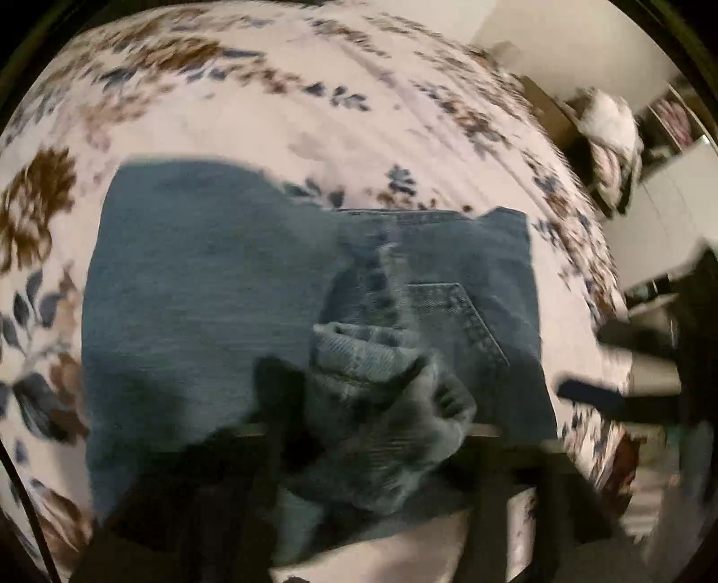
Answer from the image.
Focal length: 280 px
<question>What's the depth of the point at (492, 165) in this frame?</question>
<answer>The depth is 0.322m.</answer>
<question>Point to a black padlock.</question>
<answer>I don't see any black padlock in this image.</answer>
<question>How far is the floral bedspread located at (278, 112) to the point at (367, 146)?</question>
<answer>They're about 0.093m apart.</answer>
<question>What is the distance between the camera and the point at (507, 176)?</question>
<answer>Estimated at 0.332m.</answer>
